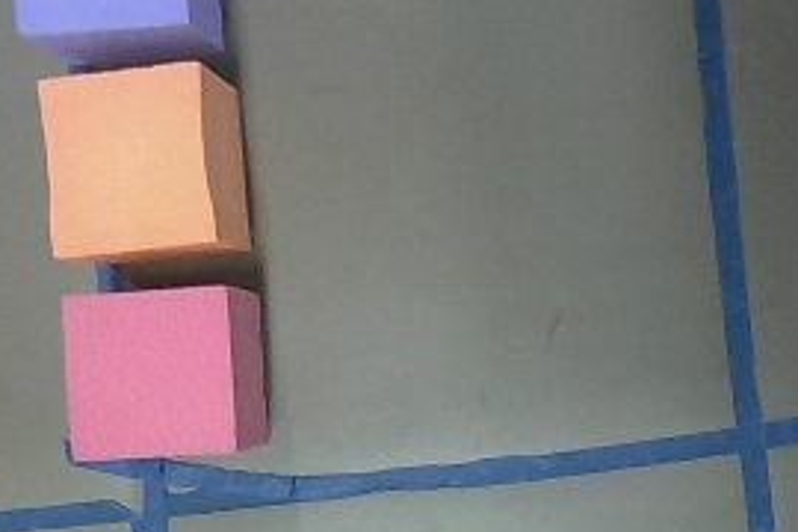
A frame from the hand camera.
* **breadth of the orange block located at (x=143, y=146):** 6.9 centimeters
